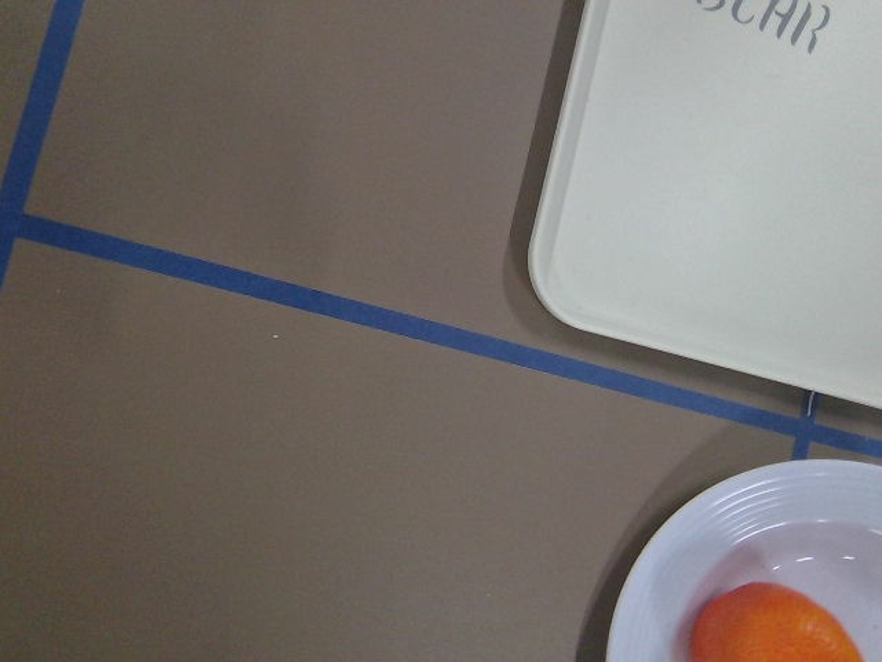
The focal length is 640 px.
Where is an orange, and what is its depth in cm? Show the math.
Position in the image: (761, 621)
Edge pixels: (696, 622), (837, 622)
Size in pixels = 837 - 696 = 141 px
Physical size ≈ 6.9 cm
Depth = focal length × physical size / size in pixels = 640 × 6.9 / 141 = 31.3 cm
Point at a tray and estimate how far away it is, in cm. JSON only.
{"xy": [709, 228], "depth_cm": 33.1}
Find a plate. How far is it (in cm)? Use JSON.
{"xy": [797, 524], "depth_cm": 32.5}
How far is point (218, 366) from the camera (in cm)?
27.4
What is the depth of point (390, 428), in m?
0.293
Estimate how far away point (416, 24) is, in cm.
29.4
